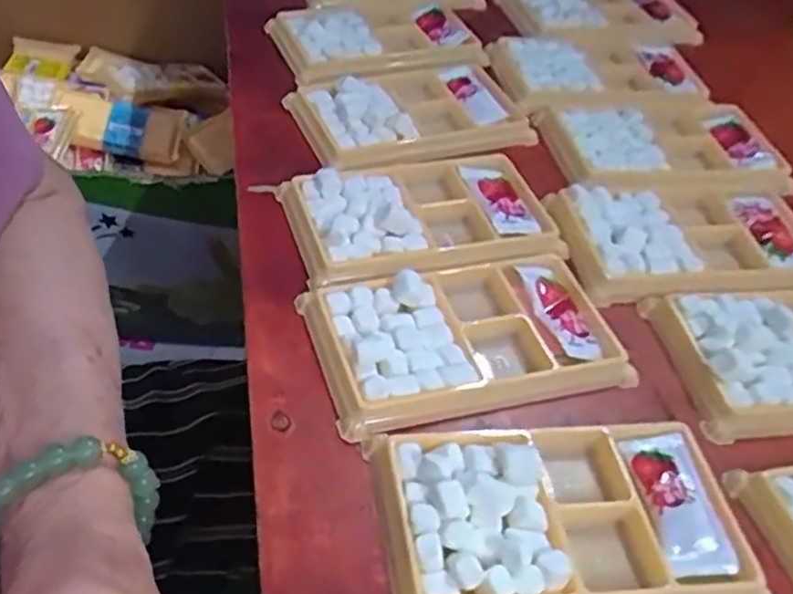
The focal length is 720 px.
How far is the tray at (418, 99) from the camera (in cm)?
43.6
